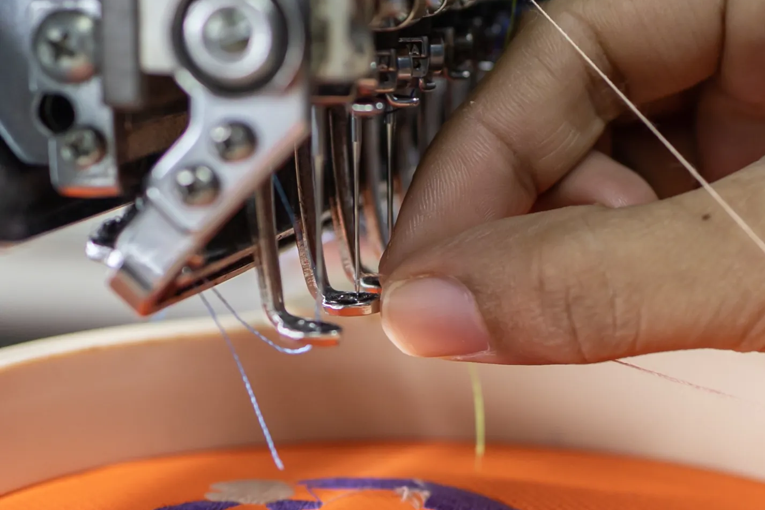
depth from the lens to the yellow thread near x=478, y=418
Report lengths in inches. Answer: 13.2 in
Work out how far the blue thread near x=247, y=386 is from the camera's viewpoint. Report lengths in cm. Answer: 32.7 cm
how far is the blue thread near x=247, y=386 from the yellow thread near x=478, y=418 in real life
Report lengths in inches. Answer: 1.6 in
